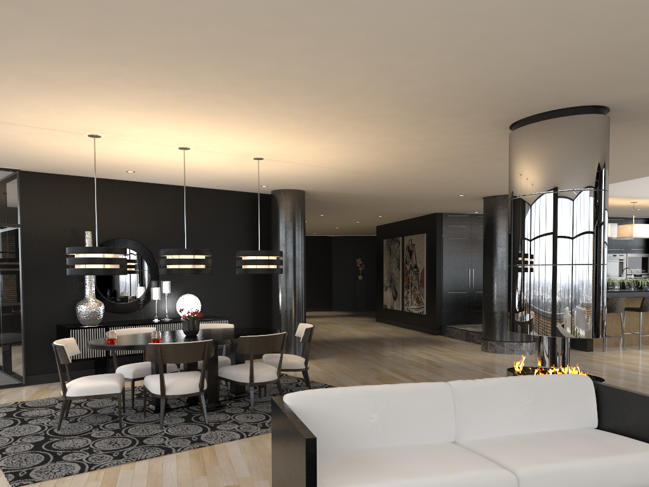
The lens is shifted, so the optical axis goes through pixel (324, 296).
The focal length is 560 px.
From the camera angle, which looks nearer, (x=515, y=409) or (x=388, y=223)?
(x=515, y=409)

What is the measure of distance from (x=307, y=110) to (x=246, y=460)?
110 inches

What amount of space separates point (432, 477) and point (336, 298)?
17.9m

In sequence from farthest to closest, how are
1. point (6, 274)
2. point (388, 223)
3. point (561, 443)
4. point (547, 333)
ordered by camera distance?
point (388, 223) > point (6, 274) > point (547, 333) > point (561, 443)

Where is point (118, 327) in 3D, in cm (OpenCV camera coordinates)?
(-268, 39, 728)

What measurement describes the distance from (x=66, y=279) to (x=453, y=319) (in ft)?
26.9

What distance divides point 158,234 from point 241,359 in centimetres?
291

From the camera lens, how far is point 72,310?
7.49 metres

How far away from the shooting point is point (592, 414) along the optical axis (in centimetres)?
339

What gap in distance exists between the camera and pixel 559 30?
9.95 feet

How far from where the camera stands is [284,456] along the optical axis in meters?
2.77

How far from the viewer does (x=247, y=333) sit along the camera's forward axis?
614 centimetres

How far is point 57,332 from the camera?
288 inches

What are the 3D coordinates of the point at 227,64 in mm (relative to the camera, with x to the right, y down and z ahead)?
(-606, -1454, 3506)

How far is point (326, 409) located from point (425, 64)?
7.29 feet

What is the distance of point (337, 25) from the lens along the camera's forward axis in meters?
2.95

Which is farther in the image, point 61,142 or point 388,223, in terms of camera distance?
point 388,223

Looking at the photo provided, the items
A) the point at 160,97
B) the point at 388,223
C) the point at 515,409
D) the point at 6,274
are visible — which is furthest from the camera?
the point at 388,223

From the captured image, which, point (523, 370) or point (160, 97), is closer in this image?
point (160, 97)

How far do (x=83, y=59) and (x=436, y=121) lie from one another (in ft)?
9.30

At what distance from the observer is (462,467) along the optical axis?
2645mm

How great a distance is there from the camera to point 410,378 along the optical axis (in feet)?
24.7

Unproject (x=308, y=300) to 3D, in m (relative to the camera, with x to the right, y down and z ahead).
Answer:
(-0.56, 0.11, 20.18)
